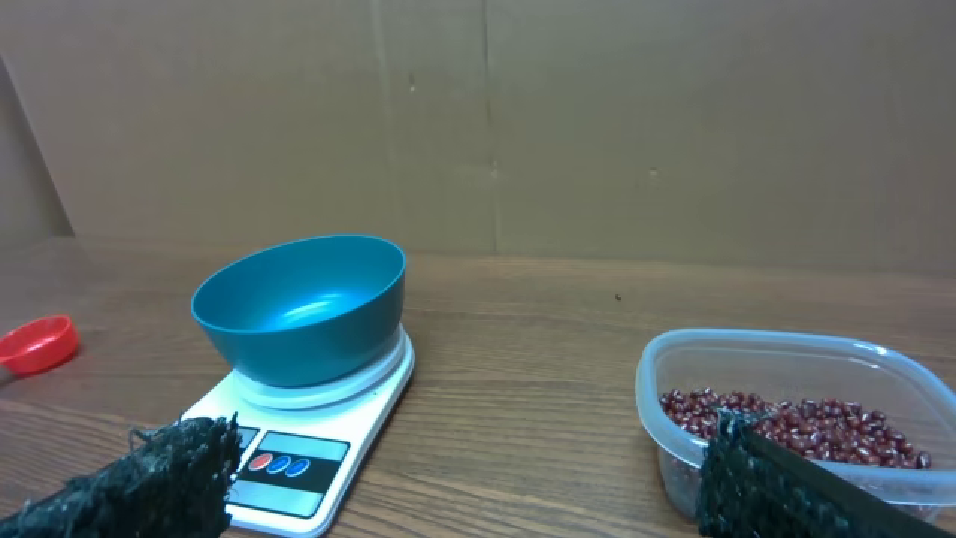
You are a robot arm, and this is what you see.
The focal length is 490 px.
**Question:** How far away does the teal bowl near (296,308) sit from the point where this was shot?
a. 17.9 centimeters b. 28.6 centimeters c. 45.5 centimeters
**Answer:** c

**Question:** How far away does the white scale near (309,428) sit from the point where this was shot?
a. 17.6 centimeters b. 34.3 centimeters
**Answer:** b

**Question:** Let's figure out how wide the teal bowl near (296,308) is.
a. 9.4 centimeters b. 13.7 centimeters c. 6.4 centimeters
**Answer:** b

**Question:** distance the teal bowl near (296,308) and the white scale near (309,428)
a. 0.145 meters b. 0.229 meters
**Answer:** a

